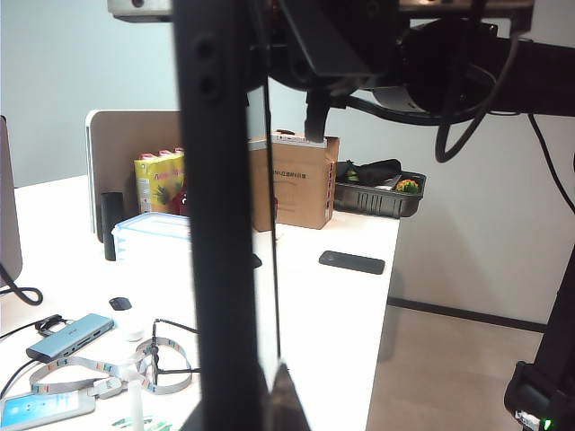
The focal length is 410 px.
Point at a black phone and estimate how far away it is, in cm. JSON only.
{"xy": [330, 258], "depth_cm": 107.5}
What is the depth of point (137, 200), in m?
1.071
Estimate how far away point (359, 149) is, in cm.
219.5
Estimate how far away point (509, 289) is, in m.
2.212
